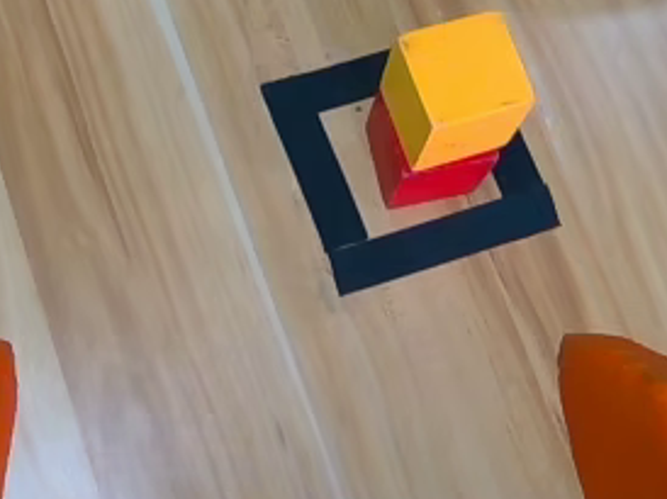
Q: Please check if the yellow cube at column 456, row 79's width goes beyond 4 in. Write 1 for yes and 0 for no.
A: 0
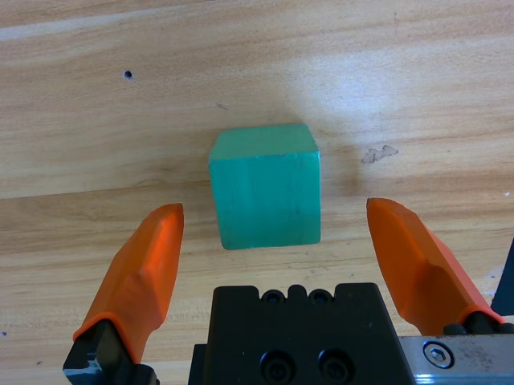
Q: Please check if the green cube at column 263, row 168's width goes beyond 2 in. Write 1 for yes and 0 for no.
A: 0
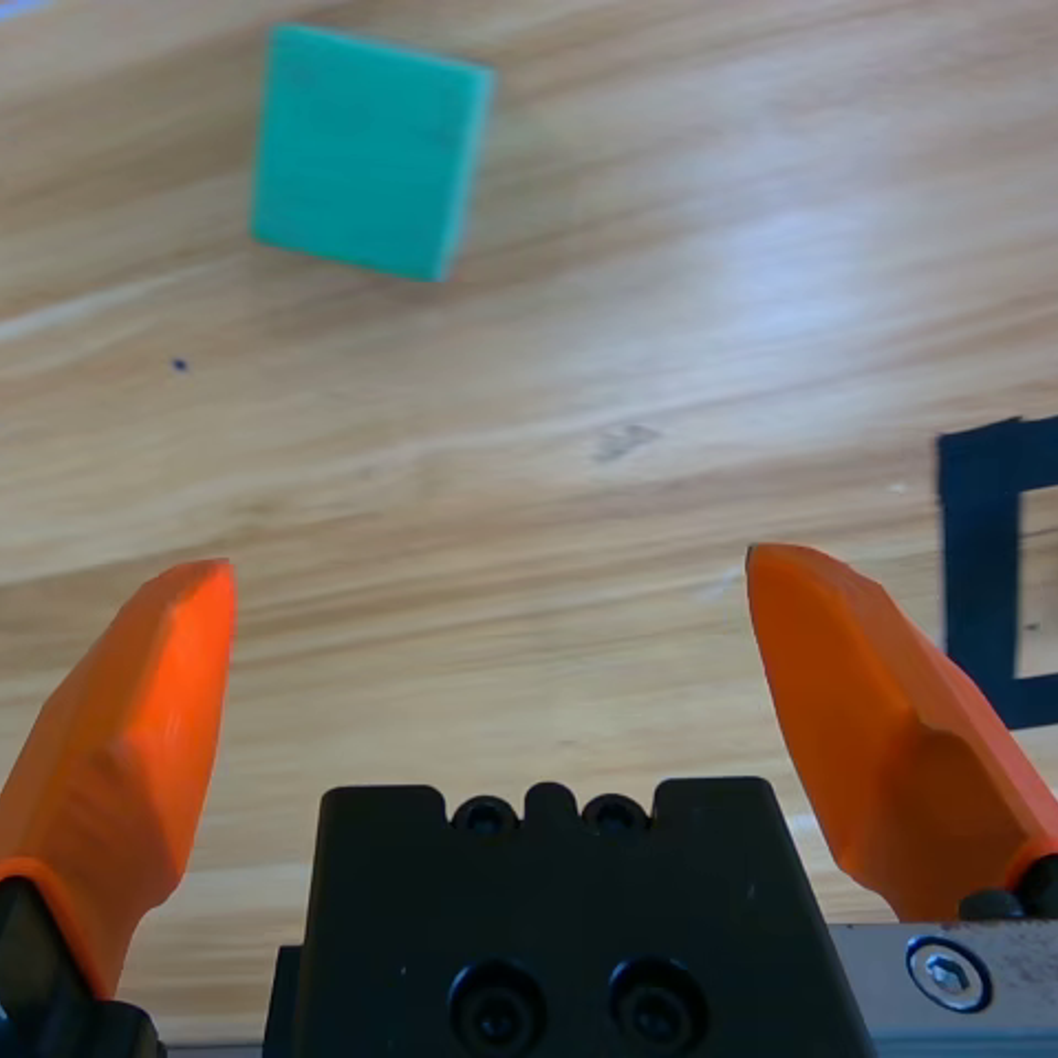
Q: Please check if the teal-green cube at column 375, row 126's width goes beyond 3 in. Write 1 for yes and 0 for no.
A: 0
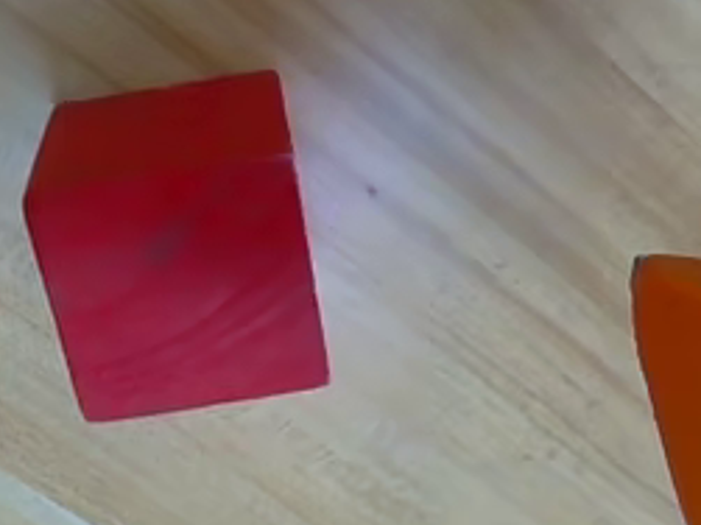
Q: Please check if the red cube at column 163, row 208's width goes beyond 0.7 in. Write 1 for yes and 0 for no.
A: 1
